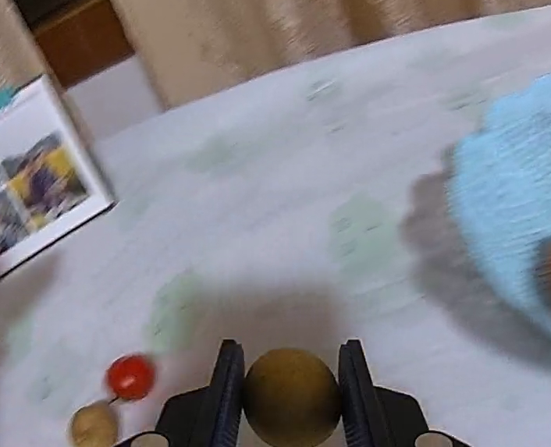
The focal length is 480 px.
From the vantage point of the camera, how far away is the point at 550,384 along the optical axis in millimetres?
168

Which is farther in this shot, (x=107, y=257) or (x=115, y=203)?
(x=115, y=203)

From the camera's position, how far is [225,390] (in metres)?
0.097

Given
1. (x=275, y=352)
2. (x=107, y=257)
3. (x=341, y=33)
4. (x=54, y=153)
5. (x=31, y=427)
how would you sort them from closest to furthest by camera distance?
(x=275, y=352) < (x=31, y=427) < (x=107, y=257) < (x=54, y=153) < (x=341, y=33)

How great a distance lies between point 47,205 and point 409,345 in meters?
0.353

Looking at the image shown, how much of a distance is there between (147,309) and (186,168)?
0.169 metres

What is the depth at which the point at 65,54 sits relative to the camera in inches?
28.22

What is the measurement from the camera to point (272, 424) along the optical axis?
0.109 m

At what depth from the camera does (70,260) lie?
39.0 centimetres

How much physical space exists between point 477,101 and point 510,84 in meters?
0.040

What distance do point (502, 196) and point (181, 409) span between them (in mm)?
192

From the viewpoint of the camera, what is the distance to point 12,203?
407 millimetres

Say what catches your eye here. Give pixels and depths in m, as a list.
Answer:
- round olive-brown fruit [293,400]: 0.108 m
- tomato [130,377]: 0.235 m

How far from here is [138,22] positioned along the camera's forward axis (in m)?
0.606

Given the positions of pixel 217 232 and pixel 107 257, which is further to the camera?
pixel 107 257

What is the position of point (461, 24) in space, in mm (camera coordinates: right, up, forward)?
(194, 211, 447)

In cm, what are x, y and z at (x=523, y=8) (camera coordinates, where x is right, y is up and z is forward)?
(42.9, 38.0, 69.7)

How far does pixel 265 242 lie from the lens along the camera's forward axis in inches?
12.24
